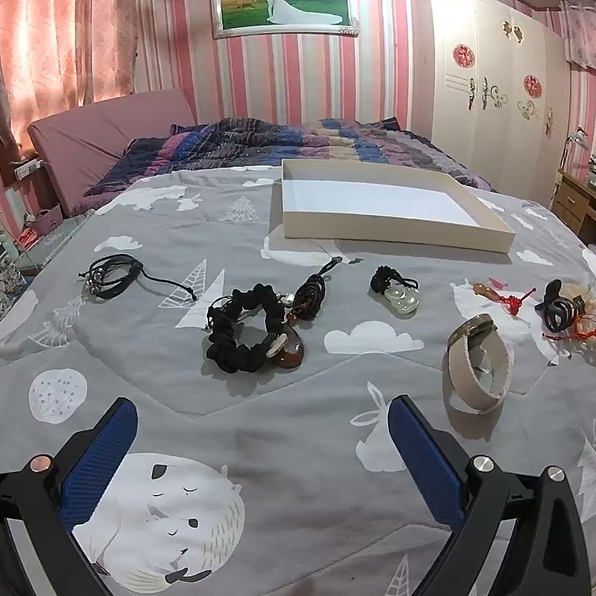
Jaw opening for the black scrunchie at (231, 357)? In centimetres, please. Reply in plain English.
The width of the black scrunchie at (231, 357) is 5.4 centimetres.
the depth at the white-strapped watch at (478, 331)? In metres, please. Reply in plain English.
The depth of the white-strapped watch at (478, 331) is 0.189 metres.
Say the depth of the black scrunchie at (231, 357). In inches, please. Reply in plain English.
The black scrunchie at (231, 357) has a depth from the camera of 8.2 inches.
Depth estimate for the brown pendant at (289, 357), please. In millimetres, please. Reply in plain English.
The camera is separated from the brown pendant at (289, 357) by 215 millimetres.
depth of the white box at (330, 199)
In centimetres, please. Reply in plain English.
The estimated depth of the white box at (330, 199) from the camera is 43.2 centimetres.
